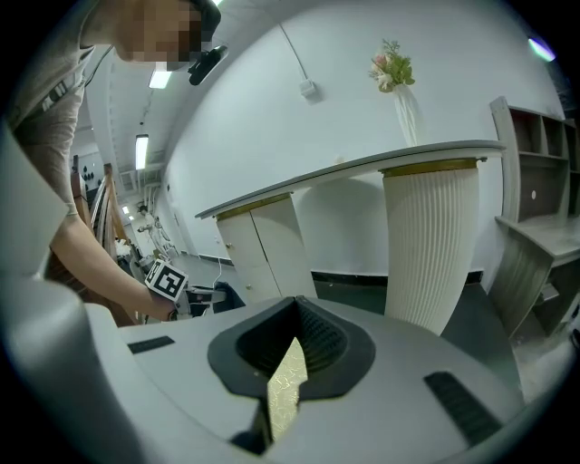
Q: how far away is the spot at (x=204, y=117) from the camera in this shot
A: 113.7 cm.
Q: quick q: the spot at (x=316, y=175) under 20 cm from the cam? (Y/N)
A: N.
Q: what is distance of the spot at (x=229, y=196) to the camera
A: 131.0 cm.
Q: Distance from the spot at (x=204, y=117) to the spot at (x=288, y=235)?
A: 174.0 cm.
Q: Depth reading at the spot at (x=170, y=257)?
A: 330.5 cm.
